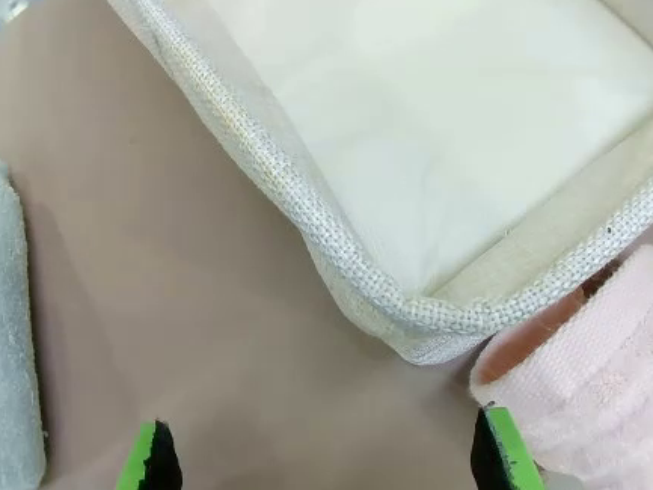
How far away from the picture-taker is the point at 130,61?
28.4 cm

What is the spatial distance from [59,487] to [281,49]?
0.26m

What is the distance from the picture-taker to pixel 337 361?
9.57 inches

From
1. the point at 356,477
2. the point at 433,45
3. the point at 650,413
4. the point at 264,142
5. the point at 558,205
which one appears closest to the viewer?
the point at 264,142

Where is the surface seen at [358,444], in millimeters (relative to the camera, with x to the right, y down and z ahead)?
(15, 90, 235)

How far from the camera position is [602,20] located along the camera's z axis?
0.25m

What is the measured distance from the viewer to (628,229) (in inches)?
4.26

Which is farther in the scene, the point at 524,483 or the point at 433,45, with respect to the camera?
the point at 433,45

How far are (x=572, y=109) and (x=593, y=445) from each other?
0.16 m

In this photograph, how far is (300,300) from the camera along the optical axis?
250mm

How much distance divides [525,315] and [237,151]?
76 mm

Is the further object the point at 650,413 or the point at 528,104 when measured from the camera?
the point at 528,104

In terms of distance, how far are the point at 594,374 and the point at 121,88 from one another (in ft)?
0.88

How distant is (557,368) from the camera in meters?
0.17

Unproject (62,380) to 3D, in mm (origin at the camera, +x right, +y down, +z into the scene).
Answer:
(-138, 70, 257)

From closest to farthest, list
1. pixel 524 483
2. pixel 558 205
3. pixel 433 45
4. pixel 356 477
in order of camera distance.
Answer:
1. pixel 524 483
2. pixel 558 205
3. pixel 356 477
4. pixel 433 45

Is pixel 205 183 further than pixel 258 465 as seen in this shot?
Yes

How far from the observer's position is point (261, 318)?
9.86 inches

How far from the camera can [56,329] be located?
0.860 feet

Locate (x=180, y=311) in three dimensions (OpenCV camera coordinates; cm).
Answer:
(-7.1, 3.2, 25.6)

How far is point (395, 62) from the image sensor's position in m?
0.26

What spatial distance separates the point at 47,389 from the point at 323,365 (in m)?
0.15

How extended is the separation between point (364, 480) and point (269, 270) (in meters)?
0.11
